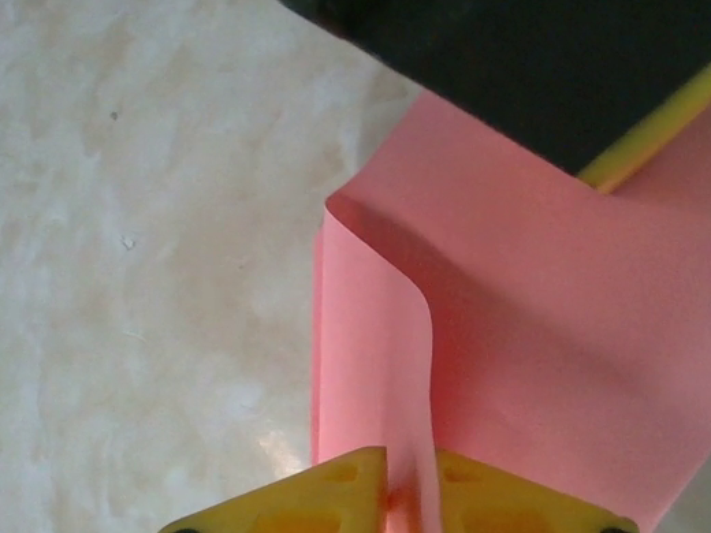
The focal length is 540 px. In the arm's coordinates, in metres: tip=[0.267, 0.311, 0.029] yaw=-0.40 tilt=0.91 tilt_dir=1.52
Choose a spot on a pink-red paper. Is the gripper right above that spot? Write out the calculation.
Pink-red paper: at (583, 336)
Spot straight below the gripper: (438, 476)
Gap right in the image ~ 0.032 m
Gap up in the image ~ 0.025 m
Image right, in the arm's axes = (cos(yaw), sin(yaw)) = (cos(-0.40), sin(-0.40)) = (0.921, -0.389)
Image up, in the arm's axes = (-sin(yaw), cos(yaw)) = (0.389, 0.921)
Move = gap right * image right + gap up * image up = 0.032 * (0.921, -0.389) + 0.025 * (0.389, 0.921) = (0.039, 0.011) m
New position = tip + move = (0.267, 0.311) + (0.039, 0.011) = (0.306, 0.322) m
Length of the move = sqrt(0.039**2 + 0.011**2) = 0.041 m
Lined up (within 0.02 m)? 0.041 >= 0.02, so no
